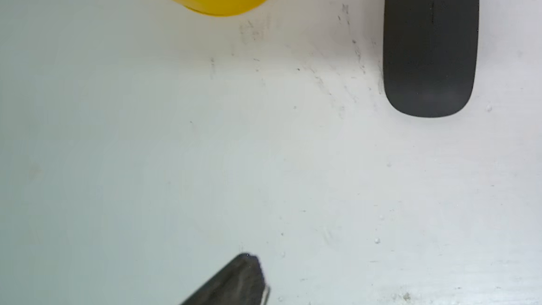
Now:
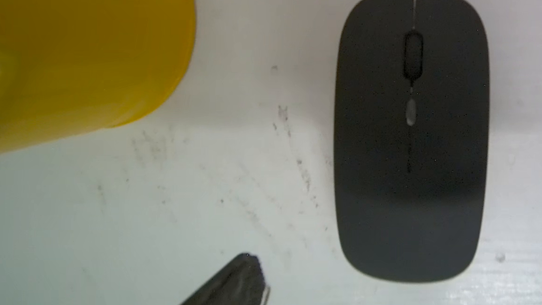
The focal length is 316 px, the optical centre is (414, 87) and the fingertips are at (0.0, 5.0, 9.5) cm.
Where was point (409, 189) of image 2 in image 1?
[432, 39]
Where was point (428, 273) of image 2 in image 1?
[441, 107]
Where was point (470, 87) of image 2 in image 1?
out of view
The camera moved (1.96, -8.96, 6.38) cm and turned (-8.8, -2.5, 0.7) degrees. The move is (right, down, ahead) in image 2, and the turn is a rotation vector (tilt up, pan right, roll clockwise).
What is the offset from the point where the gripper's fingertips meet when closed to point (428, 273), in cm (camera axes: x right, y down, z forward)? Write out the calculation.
Same point in image 1: (441, 107)
Lens distortion: small
Without the rotation = (441, 107) rotated by (8.8, 2.5, -0.7) degrees = (455, 58)
Parallax in y = 58 − 273 = -215 px
Pixels from centre = 58 − 87 = -29 px
Depth = (focal length × move down − pixels from centre × move ahead) / parallax = (316 × (-8.96) − (-29) × 6.38) / (-215) = (-2831.36 − (-185.02)) / (-215) = -2646.34 / (-215) = 12.3 cm
Right of the camera ≈ 0.6 cm
Down from the camera ≈ 6.8 cm
From the fingertips = (right, down, depth) − fingertips = (0.6, 6.8, 12.3) − (0.0, 5.0, 9.5) = (0.6, 1.8, 2.8) cm
Between the fingers? no
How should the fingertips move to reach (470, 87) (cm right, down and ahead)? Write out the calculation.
Same point in image 1: out of view, so can't triangulate
Estimated depth ≈ 11.5 cm
Right of the camera = (x − centre x) × depth / focal length = (470 − 414) × 11.5 / 316 = 2.0 cm
Down from the camera = (y − centre y) × depth / focal length = (87 − 87) × 11.5 / 316 = 0.0 cm
From the fingertips = (right, down, depth) − fingertips = (2.0, 0.0, 11.5) − (0.0, 5.0, 9.5) = (2.0, -5.0, 2.0) cm
Between the fingers? no
